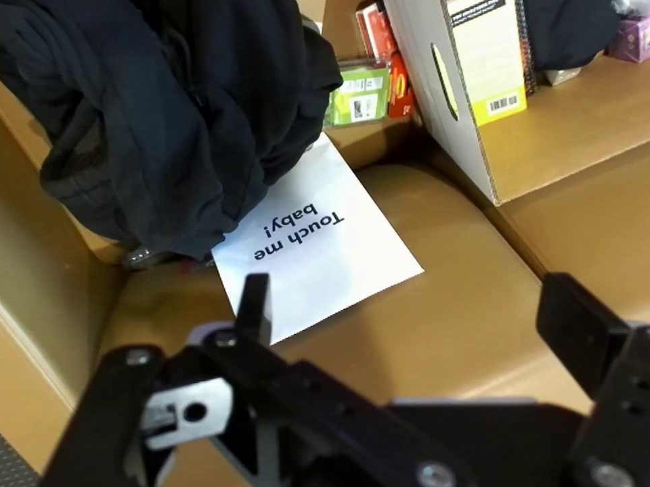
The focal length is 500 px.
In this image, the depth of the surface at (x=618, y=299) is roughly 0.51m.
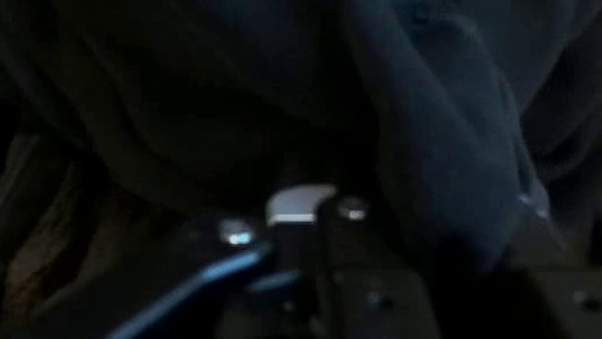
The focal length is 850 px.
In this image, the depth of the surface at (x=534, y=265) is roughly 0.11m.
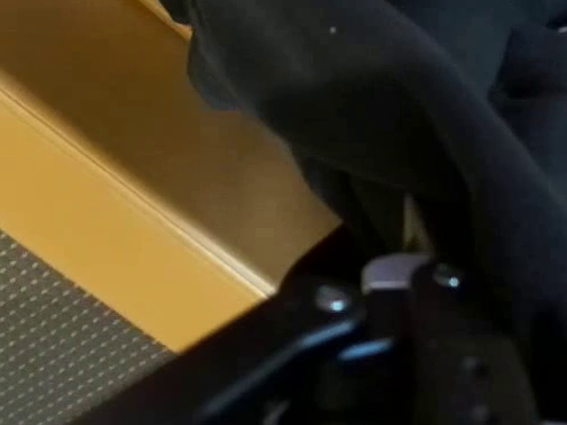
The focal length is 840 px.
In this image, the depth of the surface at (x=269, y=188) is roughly 0.69m.
